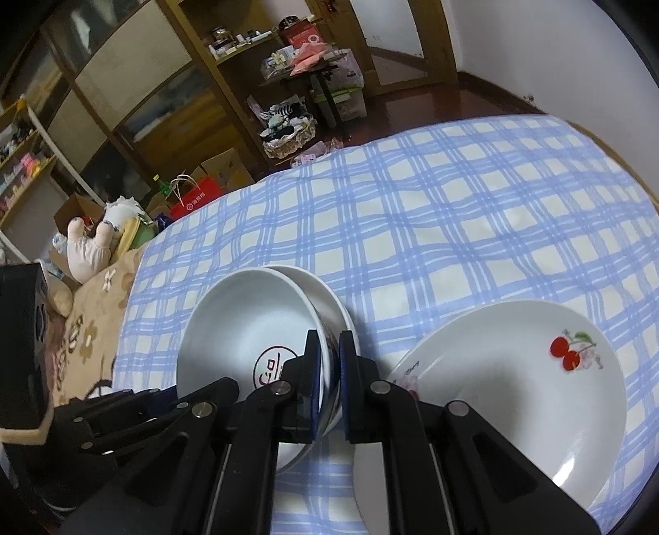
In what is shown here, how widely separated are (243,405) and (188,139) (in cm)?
148.9

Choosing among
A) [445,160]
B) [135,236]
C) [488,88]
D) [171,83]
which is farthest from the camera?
[488,88]

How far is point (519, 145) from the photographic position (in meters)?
0.233

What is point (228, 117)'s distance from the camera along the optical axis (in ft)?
3.360

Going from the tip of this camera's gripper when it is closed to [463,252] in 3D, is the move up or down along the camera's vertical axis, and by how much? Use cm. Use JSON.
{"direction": "up", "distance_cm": 5.4}

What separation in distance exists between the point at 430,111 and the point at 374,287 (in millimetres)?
1520

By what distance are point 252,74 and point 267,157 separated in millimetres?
503

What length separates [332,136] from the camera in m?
1.183

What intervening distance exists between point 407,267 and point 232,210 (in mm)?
285

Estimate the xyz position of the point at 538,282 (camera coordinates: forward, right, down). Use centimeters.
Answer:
(15.1, 16.6, 0.7)

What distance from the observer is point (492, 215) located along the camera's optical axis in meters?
0.208

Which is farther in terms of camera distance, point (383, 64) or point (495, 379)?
point (383, 64)

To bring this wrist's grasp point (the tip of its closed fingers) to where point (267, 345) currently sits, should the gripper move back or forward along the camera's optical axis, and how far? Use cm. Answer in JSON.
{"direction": "forward", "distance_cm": 2.6}

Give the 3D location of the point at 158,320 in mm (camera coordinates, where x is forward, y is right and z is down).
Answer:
(307, -248, 69)

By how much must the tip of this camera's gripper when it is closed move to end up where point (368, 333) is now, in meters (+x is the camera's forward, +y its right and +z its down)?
(0.064, 0.030, 0.011)

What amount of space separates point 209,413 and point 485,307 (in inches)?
5.84

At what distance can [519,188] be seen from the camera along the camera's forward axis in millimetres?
206

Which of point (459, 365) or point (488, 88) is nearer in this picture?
point (459, 365)

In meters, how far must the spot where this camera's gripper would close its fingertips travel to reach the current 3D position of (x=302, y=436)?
0.066

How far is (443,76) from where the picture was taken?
135.6 centimetres

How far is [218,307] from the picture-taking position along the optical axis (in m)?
0.156

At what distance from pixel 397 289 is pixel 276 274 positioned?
4.36 inches

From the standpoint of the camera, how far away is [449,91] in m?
1.332

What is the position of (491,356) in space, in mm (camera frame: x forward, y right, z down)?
(134, 106, 54)

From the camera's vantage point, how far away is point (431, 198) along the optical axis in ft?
0.809

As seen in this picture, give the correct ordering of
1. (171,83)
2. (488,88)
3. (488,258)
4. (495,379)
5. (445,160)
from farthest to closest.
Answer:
(488,88), (171,83), (445,160), (488,258), (495,379)

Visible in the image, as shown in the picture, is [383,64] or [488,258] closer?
[488,258]
